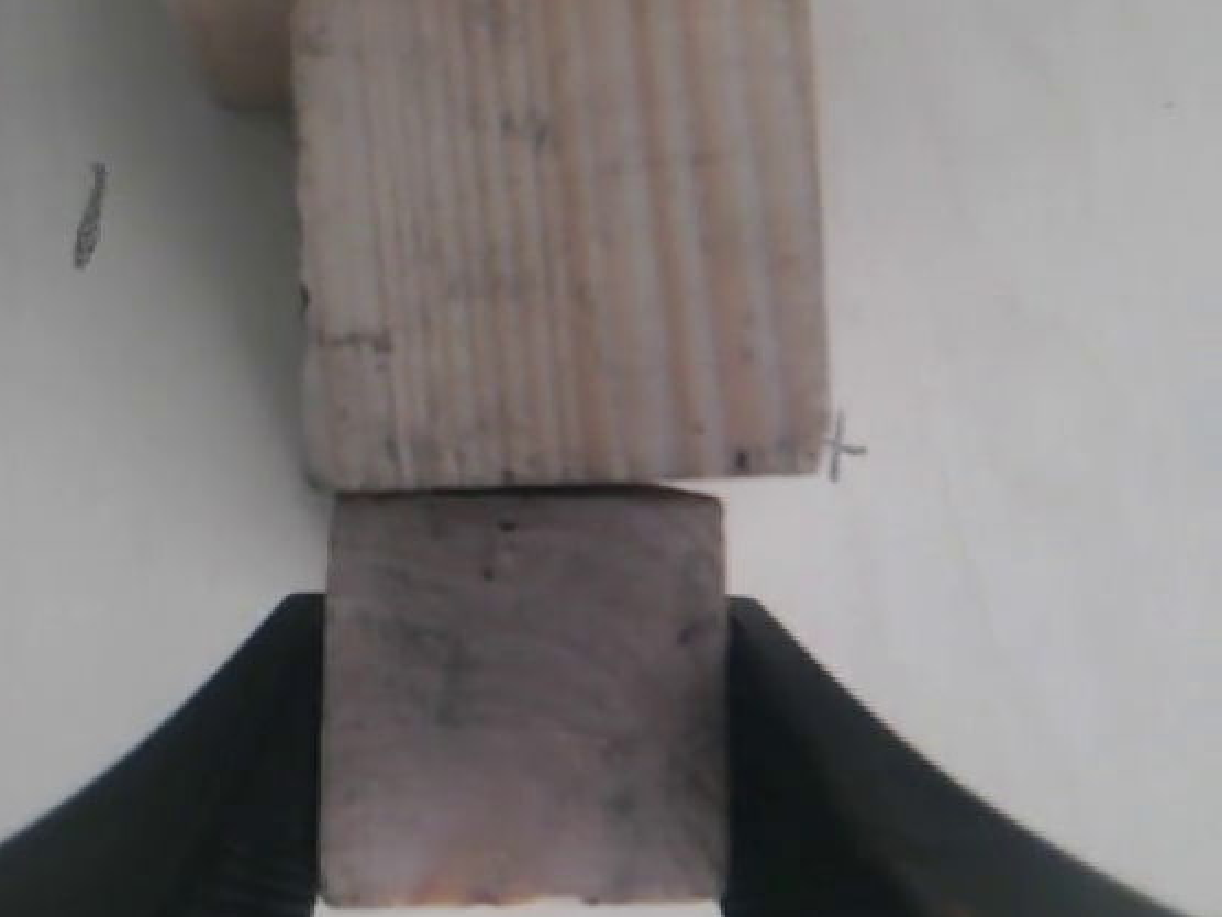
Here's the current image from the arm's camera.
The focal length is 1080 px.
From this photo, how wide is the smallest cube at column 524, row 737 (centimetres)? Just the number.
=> 3.5
